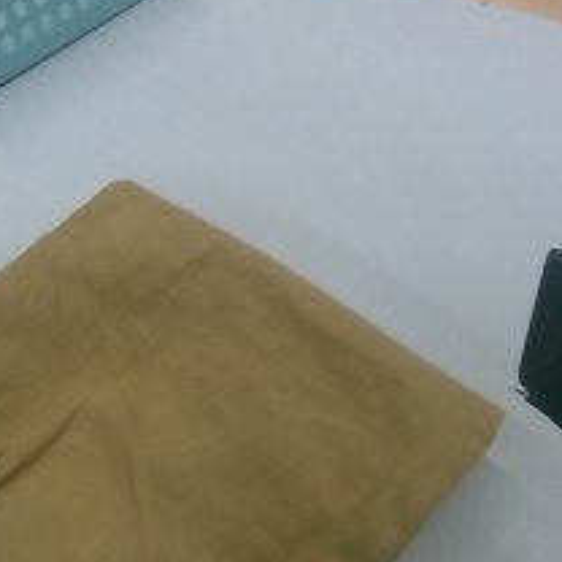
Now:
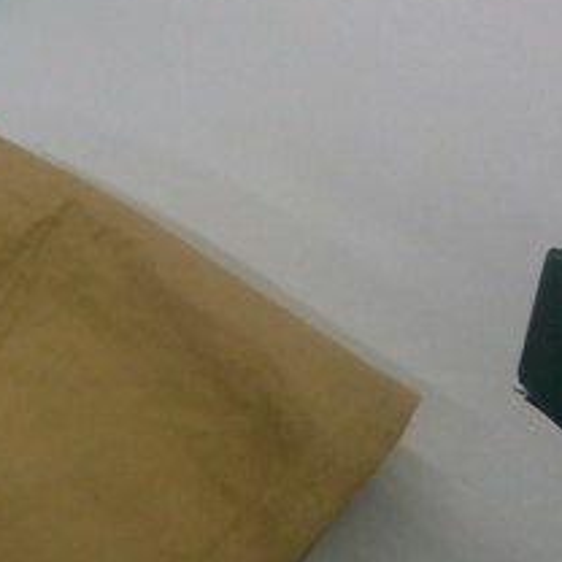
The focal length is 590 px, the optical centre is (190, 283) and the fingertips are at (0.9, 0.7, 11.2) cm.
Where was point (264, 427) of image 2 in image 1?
[391, 424]
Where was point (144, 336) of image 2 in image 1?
[287, 355]
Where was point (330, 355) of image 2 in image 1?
[438, 376]
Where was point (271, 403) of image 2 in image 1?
[395, 408]
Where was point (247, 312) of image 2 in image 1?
[372, 340]
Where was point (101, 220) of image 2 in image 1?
[244, 262]
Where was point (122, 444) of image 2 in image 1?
[274, 436]
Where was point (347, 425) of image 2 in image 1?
[455, 426]
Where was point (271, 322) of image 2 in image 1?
[392, 349]
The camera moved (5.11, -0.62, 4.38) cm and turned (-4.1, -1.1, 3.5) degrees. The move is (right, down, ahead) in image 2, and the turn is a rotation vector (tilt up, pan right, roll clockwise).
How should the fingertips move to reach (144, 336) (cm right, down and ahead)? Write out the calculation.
In image 1: (287, 355)
Lens distortion: small
With the camera's turn undone = (287, 355) rotated by (4.1, 1.1, -3.5) degrees = (301, 306)
Shift in x = 301 - 144 = 157 px
Pixels from centre = 301 - 190 = 111 px
Depth = (focal length * move right - pixels from centre * move ahead) / shift = (590 * 5.11 - 111 * 4.38) / 157 = (3014.9 - 486.18) / 157 = 2528.72 / 157 = 16.1 cm
Right of the camera = (x - centre x) * depth / focal length = (144 - 190) * 16.1 / 590 = -1.3 cm
Down from the camera = (y - centre y) * depth / focal length = (336 - 283) * 16.1 / 590 = 1.4 cm
From the fingertips = (right, down, depth) - fingertips = (-1.3, 1.4, 16.1) - (0.9, 0.7, 11.2) = (-2.2, 0.7, 4.9) cm
Is that point where the fingertips would close? no
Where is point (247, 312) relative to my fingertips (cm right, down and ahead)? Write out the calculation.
In image 1: (372, 340)
Lens distortion: small
With the camera's turn undone = (372, 340) rotated by (4.1, 1.1, -3.5) degrees = (386, 286)
Shift in x = 386 - 247 = 139 px
Pixels from centre = 386 - 190 = 196 px
Depth = (focal length * move right - pixels from centre * move ahead) / shift = (590 * 5.11 - 196 * 4.38) / 139 = (3014.9 - 858.48) / 139 = 2156.42 / 139 = 15.5 cm
Right of the camera = (x - centre x) * depth / focal length = (247 - 190) * 15.5 / 590 = 1.5 cm
Down from the camera = (y - centre y) * depth / focal length = (312 - 283) * 15.5 / 590 = 0.8 cm
From the fingertips = (right, down, depth) - fingertips = (1.5, 0.8, 15.5) - (0.9, 0.7, 11.2) = (0.6, 0.1, 4.3) cm
Is that point where the fingertips would close? no
